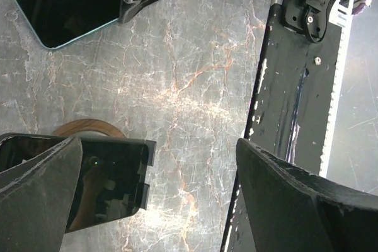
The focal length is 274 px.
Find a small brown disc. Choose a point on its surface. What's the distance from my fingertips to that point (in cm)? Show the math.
Where the fingertips would meet: at (158, 145), depth ≈ 14.9 cm
Small brown disc: at (87, 128), depth ≈ 26.8 cm
Ahead = object depth - fingertip depth = 26.8 - 14.9 = 11.9 cm
Right of the fingertips ≈ -7.2 cm
Down from the fingertips ≈ -0.2 cm
Distance = √(ahead² + right² + down²) = √(11.9² + (-7.2)² + (-0.2)²) = 13.9 cm
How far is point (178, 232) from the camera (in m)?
0.30
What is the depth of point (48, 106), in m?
0.27
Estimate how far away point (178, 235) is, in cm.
29.8
